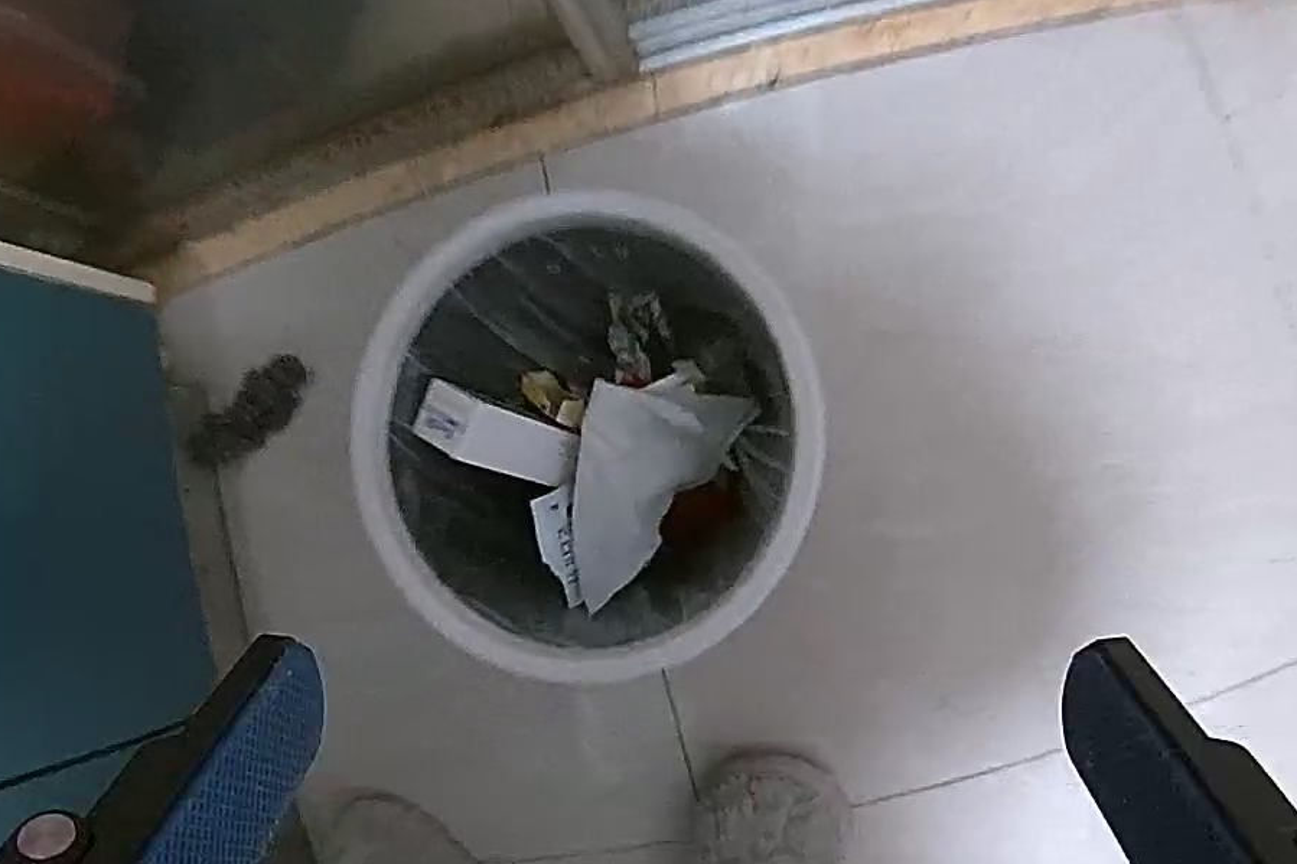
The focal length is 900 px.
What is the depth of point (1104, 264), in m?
0.667
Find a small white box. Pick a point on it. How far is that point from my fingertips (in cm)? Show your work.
Where the fingertips would meet: pixel (694, 639), depth ≈ 12.9 cm
Small white box: pixel (475, 429), depth ≈ 48.3 cm
Ahead = object depth − fingertip depth = 48.3 − 12.9 = 35.4 cm
Right of the fingertips ≈ -11.7 cm
Down from the fingertips ≈ -1.6 cm
Straight-line distance = √(ahead² + right² + down²) = √(35.4² + (-11.7)² + (-1.6)²) = 37.3 cm
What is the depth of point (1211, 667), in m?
0.624
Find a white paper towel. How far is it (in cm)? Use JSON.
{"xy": [634, 479], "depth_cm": 51.3}
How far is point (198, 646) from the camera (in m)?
0.623
